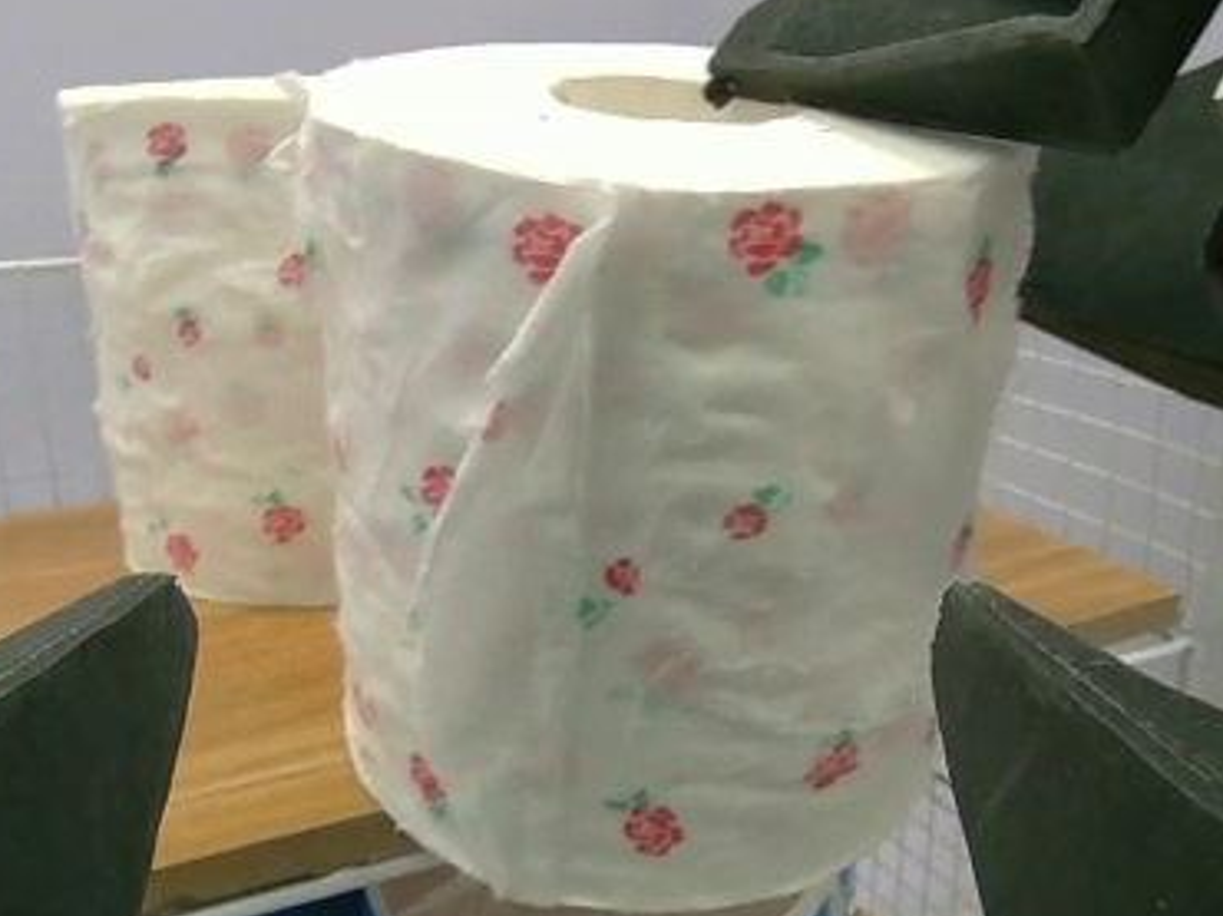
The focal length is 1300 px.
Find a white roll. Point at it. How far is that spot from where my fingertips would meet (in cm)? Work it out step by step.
Where the fingertips would meet: pixel (544, 619), depth ≈ 14.9 cm
White roll: pixel (669, 355), depth ≈ 16.2 cm
Ahead = object depth - fingertip depth = 16.2 - 14.9 = 1.3 cm
Right of the fingertips ≈ 1.5 cm
Down from the fingertips ≈ -3.1 cm
Distance = √(ahead² + right² + down²) = √(1.3² + 1.5² + (-3.1)²) = 3.7 cm
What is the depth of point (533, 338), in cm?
16.0
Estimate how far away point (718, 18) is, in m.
0.642
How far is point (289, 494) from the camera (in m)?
0.290
